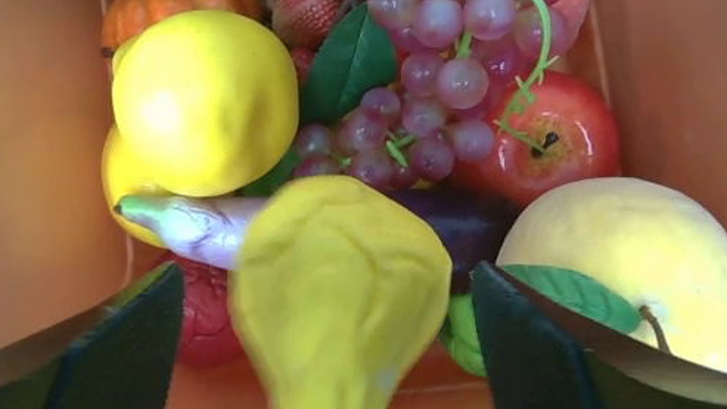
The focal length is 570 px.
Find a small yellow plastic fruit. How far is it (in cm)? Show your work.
Position in the image: (207, 99)
Edges: (204, 11), (204, 195)
Size in pixels = 195 − 11 = 184 px
True size ≈ 6.7 cm
Distance = focal length × true size ÷ size in pixels = 570 × 6.7 ÷ 184 = 20.8 cm
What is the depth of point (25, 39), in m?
0.238
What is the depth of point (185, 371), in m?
0.281
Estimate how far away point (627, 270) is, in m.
0.159
